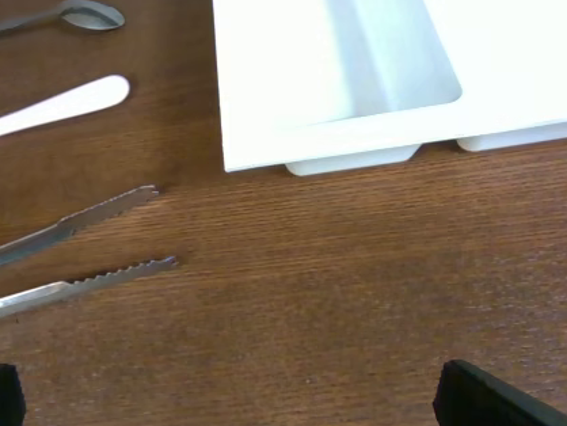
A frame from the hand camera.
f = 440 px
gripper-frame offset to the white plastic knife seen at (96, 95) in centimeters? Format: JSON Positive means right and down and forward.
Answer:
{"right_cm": -7.9, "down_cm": -3.0, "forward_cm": 19.3}
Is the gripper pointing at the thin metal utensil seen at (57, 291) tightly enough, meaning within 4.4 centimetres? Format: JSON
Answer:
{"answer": false}
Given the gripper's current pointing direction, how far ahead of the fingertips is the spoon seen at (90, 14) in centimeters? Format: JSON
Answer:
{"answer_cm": 25.1}
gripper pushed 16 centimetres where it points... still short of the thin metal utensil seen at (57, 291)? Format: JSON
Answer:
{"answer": false}
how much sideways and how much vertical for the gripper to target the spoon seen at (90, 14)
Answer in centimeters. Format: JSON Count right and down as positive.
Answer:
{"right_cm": -9.4, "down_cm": -7.3}
